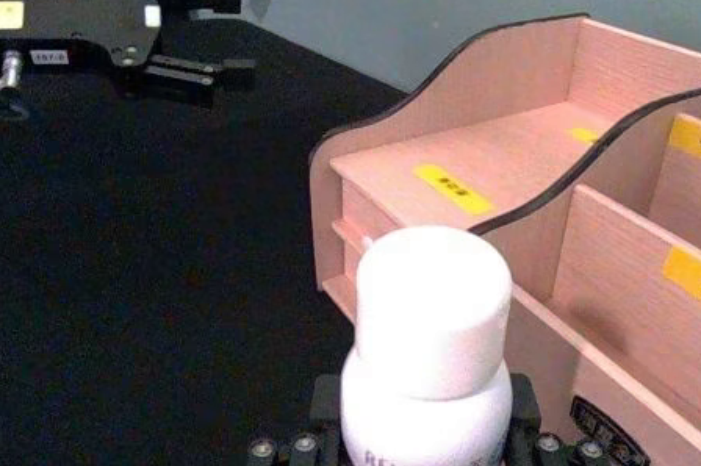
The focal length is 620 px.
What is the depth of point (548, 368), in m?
0.21
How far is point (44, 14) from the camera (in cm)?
34.1
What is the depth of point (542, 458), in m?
0.14
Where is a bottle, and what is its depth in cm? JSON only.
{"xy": [426, 390], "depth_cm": 12.6}
